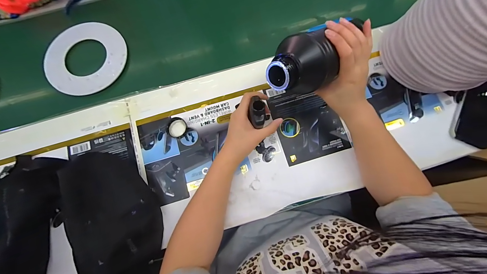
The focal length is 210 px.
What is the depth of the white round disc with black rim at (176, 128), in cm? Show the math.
Edges: (177, 117), (177, 137)
True size ≈ 4.5 cm
Size in the image = 137 - 117 = 20 px
Distance = focal length · true size / size in the image = 210 · 4.5 / 20 = 47.2 cm
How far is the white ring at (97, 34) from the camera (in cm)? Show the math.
Edges: (43, 58), (127, 58)
True size ≈ 19.9 cm
Size in the image = 127 - 43 = 84 px
Distance = focal length · true size / size in the image = 210 · 19.9 / 84 = 49.8 cm
